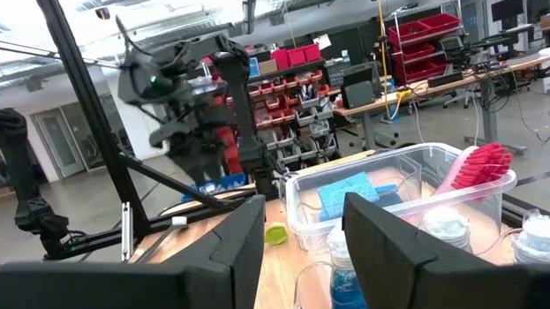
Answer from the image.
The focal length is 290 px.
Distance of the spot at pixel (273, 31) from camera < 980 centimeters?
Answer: yes
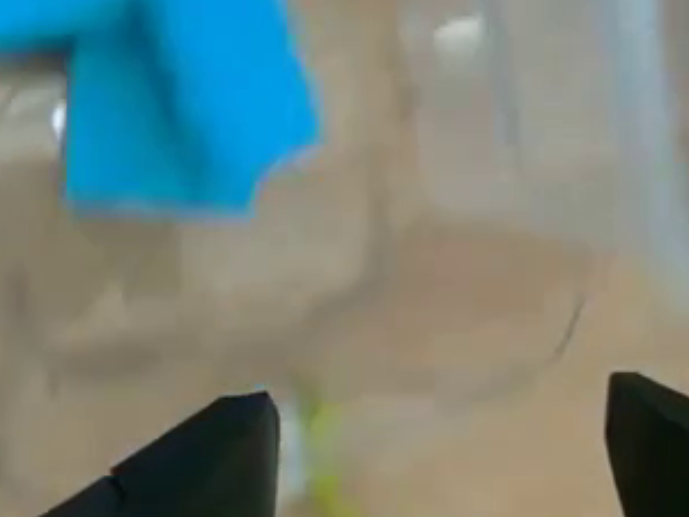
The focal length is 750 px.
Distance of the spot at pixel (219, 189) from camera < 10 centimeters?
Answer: no
